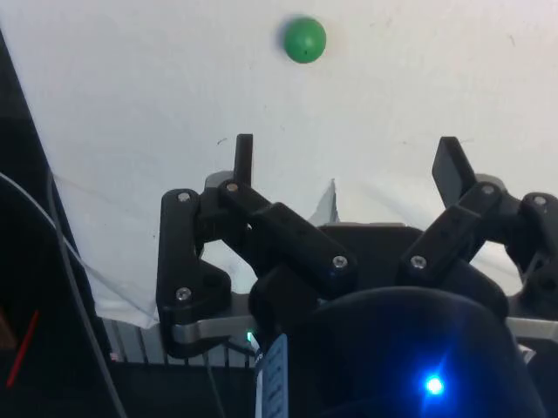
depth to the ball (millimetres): 516
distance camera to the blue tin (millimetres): Blue tin not found
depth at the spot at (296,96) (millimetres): 604
